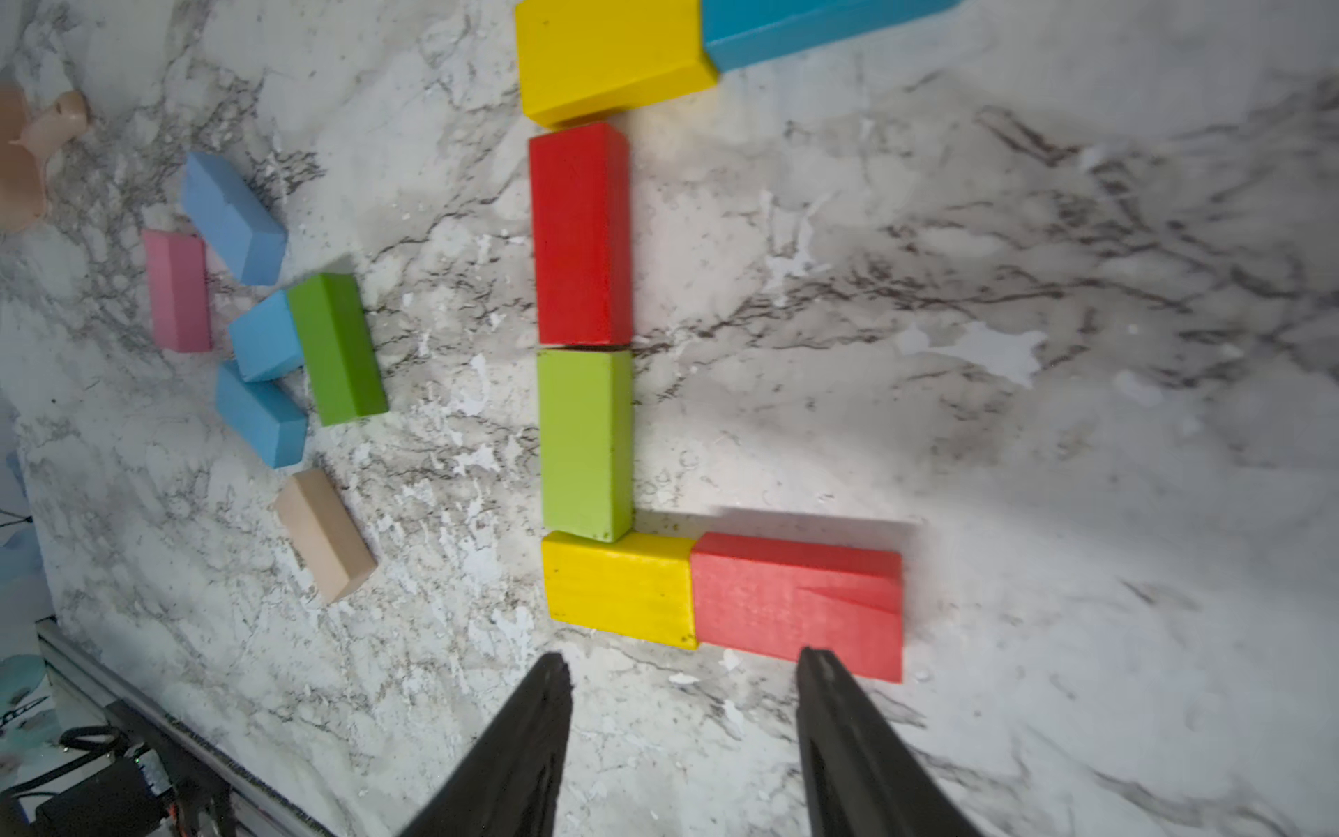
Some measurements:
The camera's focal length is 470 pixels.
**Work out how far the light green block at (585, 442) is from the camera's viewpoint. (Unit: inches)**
6.2 in

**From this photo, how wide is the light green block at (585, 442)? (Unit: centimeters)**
3.3 cm

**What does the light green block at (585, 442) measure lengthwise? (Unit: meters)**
0.060 m

